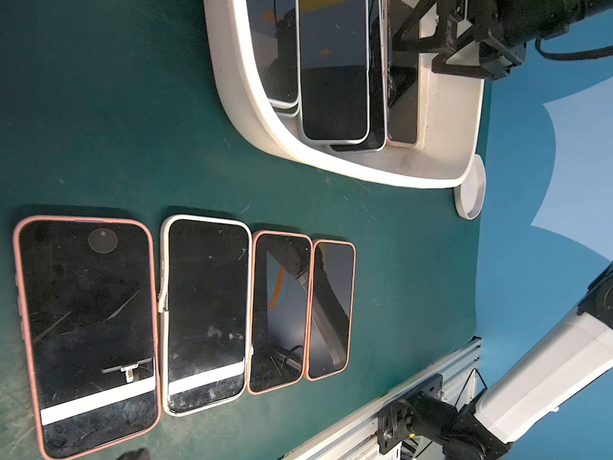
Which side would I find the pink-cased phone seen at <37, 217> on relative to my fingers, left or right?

left

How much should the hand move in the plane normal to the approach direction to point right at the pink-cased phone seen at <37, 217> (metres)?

left 0.155, up 0.036

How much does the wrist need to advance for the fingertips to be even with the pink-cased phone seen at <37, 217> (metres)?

0.113

